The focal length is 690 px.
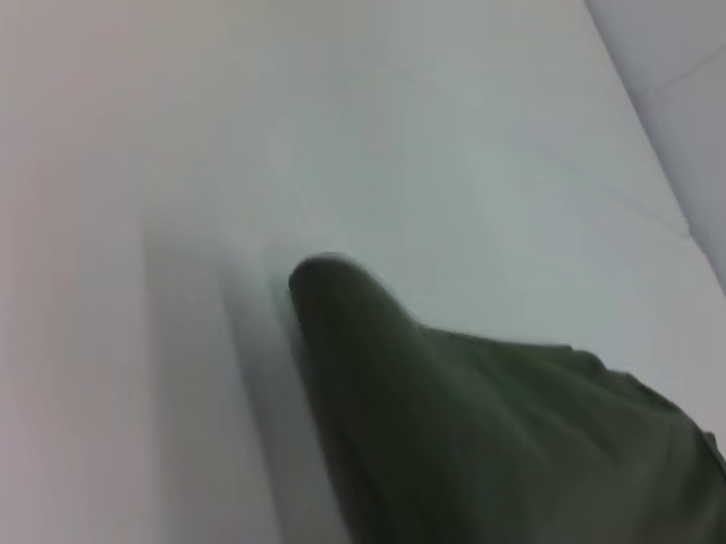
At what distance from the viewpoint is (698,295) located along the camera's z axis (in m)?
0.730

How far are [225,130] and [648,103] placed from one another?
78.1 cm

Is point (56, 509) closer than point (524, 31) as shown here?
Yes

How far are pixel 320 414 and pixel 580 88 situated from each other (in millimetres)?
627

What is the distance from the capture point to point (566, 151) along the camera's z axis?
0.634 metres

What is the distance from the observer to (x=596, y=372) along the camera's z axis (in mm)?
435

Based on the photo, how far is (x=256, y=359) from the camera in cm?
25.0

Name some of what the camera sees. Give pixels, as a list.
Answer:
- shirt [487,441]

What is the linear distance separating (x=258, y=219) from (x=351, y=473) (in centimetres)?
11.0

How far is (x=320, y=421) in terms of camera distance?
259 millimetres

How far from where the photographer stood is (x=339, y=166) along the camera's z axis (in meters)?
0.352

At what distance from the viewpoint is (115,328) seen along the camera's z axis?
0.214m

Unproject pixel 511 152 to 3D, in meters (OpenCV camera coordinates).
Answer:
(0.120, -0.095, 0.532)

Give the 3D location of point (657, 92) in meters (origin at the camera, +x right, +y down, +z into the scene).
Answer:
(0.396, -0.242, 0.915)

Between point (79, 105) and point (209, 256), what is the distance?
6.9 cm

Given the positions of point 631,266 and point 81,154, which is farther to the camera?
point 631,266

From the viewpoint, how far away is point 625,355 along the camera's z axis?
0.510 m

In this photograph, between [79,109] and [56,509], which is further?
[79,109]
